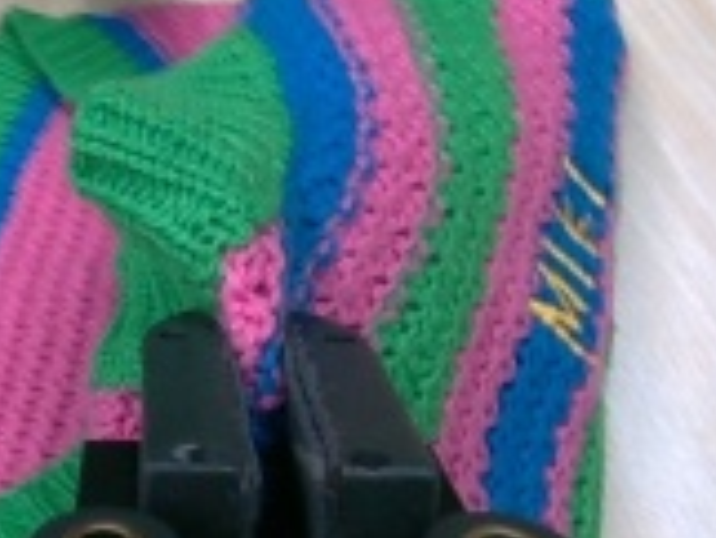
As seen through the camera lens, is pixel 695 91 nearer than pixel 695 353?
No

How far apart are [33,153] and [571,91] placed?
11.0 centimetres

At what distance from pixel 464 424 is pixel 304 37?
0.232 feet

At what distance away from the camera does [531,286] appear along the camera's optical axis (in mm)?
147

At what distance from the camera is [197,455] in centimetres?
7.3

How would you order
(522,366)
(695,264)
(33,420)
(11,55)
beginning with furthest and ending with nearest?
(11,55)
(695,264)
(33,420)
(522,366)

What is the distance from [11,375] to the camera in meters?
0.18

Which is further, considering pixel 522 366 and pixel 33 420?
pixel 33 420

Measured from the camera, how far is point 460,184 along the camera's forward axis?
147 mm

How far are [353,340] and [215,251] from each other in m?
0.02

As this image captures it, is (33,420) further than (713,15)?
No

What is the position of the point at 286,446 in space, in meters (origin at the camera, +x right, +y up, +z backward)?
(-0.006, -0.016, -0.086)

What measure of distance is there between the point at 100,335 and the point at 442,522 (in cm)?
12.0

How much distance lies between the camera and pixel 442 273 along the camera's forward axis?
0.460ft

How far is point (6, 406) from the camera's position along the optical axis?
17.5 centimetres

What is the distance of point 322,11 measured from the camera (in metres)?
0.17

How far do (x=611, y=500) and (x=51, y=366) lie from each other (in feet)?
0.34

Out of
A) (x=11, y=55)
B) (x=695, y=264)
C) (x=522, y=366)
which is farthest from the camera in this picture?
(x=11, y=55)

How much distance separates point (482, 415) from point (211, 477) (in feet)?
0.24

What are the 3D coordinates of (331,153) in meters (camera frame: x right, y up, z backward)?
(-0.005, 0.017, -0.145)

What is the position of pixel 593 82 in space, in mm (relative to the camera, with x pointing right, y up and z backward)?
(38, 31, -177)

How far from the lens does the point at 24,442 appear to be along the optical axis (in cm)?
17.2

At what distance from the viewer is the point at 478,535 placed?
0.07m
